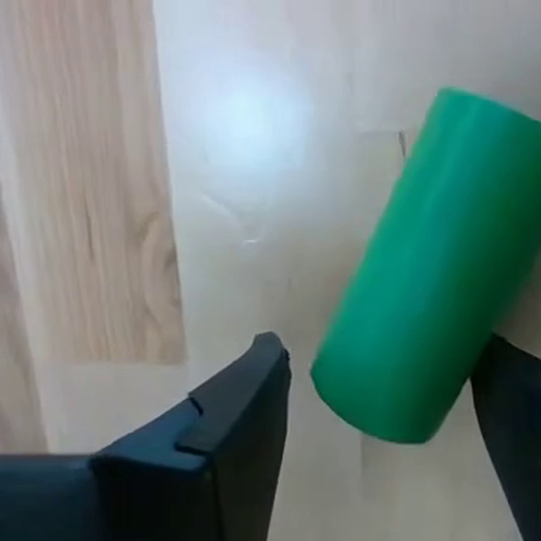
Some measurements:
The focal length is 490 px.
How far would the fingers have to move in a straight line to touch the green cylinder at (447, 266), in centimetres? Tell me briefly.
Straight-line range from the fingertips to the green cylinder at (447, 266): 3.7 centimetres.

